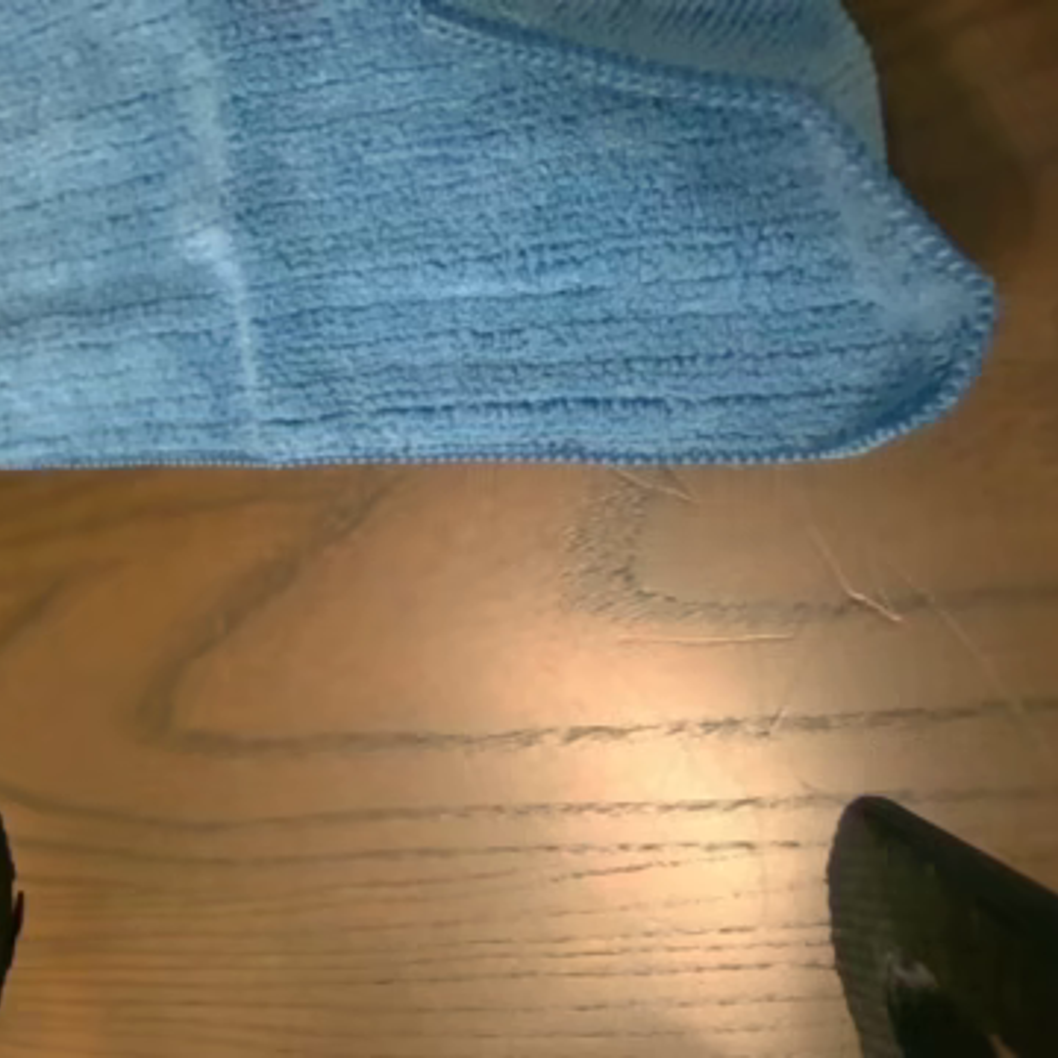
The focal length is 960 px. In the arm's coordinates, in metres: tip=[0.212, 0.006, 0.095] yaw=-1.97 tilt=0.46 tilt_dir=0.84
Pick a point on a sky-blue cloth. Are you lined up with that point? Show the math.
Sky-blue cloth: at (271, 233)
Going straight down, the gripper lands at: (650, 558)
Offset right in the image ≈ -0.082 m
Offset up in the image ≈ 0.063 m
Image right, in the arm's axes = (cos(yaw), sin(yaw)) = (cos(-1.97), sin(-1.97)) = (-0.389, -0.921)
Image up, in the arm's axes = (-sin(yaw), cos(yaw)) = (0.921, -0.389)
Move = offset right · image right + offset up · image up = -0.082 · (-0.389, -0.921) + 0.063 · (0.921, -0.389) = (0.090, 0.051) m
Goal = tip + move = (0.212, 0.006) + (0.090, 0.051) = (0.302, 0.057) m
Length of the move = √(0.090² + 0.051²) = 0.103 m
Lined up (within 0.02 m)? 0.103 ≥ 0.02, so no
